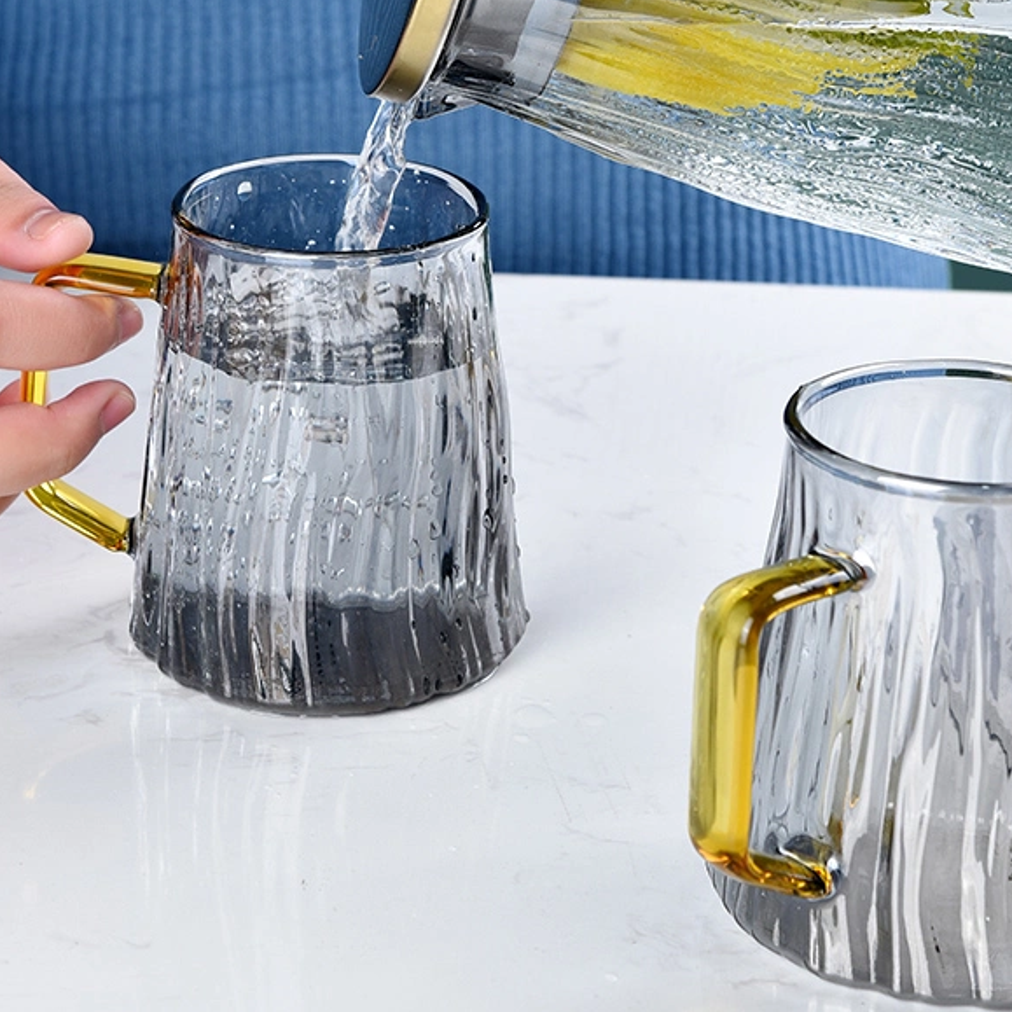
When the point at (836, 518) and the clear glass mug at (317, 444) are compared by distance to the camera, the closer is the point at (836, 518).
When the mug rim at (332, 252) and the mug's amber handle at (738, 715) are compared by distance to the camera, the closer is the mug's amber handle.
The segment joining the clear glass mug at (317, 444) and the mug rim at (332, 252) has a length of 42 mm.
